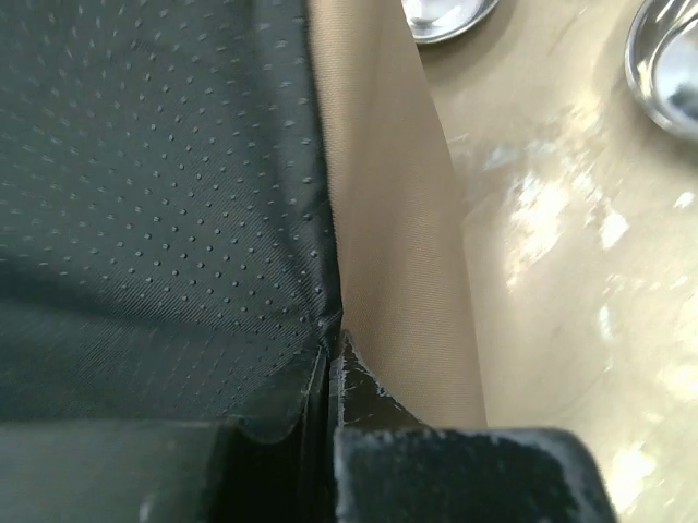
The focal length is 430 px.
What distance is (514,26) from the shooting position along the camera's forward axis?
1.157 feet

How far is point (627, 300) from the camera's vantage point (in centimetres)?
30.1

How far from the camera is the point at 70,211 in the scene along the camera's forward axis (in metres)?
0.187

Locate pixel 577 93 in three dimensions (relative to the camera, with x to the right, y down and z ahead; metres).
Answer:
(0.173, -0.134, 0.328)

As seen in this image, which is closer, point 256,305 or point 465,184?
point 256,305

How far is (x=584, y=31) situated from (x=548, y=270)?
0.192 m

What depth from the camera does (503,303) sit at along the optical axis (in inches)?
13.11

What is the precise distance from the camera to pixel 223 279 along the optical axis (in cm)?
17.9

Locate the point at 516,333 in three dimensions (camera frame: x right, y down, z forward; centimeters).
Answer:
(12.4, 5.3, 32.7)

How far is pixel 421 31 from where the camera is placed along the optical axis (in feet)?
1.235

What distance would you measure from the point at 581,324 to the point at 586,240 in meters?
0.062

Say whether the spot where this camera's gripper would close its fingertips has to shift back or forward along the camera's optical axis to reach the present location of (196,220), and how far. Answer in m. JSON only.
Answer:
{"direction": "forward", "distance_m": 0.034}

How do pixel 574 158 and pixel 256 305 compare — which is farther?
pixel 574 158

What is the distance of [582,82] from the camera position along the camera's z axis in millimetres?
328

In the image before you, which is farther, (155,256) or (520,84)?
(520,84)

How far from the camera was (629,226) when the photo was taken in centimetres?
30.5

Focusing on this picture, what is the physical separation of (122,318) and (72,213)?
52 mm

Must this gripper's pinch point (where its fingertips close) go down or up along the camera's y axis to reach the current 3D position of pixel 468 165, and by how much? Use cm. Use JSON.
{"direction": "up", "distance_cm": 10.8}

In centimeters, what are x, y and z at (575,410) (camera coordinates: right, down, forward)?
(15.9, 10.5, 30.6)

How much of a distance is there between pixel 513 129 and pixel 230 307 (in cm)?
27.7

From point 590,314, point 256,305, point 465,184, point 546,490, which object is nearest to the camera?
point 546,490

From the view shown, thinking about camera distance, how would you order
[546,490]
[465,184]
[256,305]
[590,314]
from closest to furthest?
[546,490] < [256,305] < [590,314] < [465,184]

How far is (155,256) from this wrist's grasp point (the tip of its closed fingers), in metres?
0.090

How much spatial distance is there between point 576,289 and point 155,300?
28.3 centimetres

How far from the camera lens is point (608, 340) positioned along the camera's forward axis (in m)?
0.303

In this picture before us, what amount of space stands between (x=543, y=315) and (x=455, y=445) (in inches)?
12.55

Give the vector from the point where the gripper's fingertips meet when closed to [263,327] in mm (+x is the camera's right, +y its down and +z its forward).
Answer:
(-30, 1, 28)
